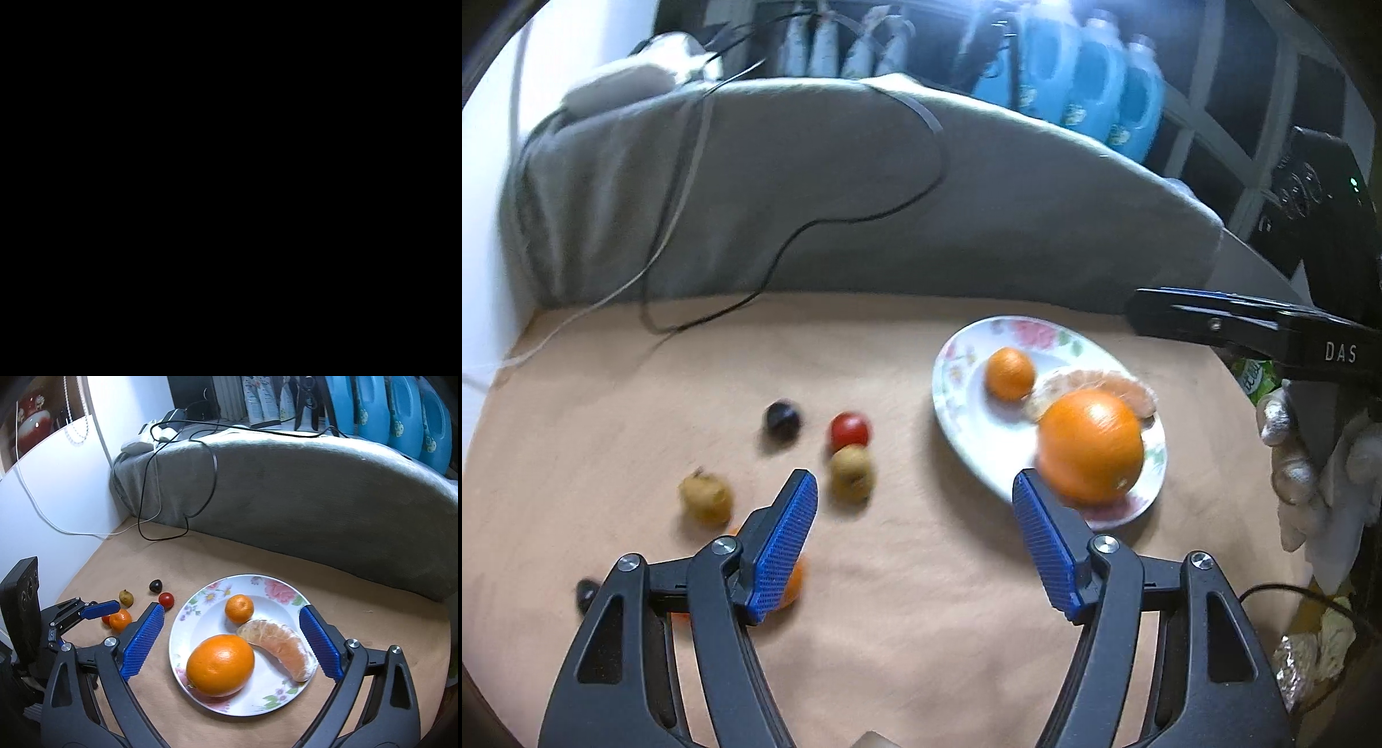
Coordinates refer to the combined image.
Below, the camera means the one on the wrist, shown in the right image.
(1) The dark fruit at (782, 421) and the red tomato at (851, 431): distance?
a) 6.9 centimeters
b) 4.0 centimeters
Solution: b
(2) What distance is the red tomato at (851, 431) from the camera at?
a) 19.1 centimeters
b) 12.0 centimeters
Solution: a
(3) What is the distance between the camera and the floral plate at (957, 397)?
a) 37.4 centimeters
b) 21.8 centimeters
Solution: b
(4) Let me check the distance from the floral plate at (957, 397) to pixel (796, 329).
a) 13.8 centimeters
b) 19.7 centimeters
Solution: a
